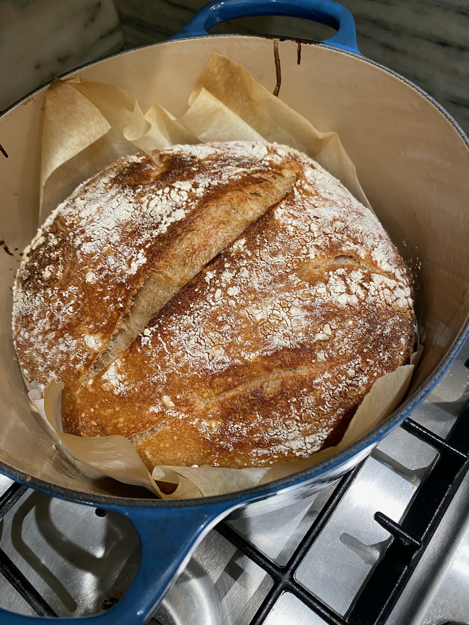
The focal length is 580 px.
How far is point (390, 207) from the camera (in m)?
0.39
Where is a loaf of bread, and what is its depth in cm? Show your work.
Pixel: (214, 305)
Edges: (17, 305), (411, 305)
Size in pixels = 411 - 17 = 394 px
Real size ≈ 22.0 cm
Depth = focal length × real size / size in pixels = 580 × 22.0 / 394 = 32.4 cm
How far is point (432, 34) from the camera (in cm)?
39.3
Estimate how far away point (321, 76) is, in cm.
37.3
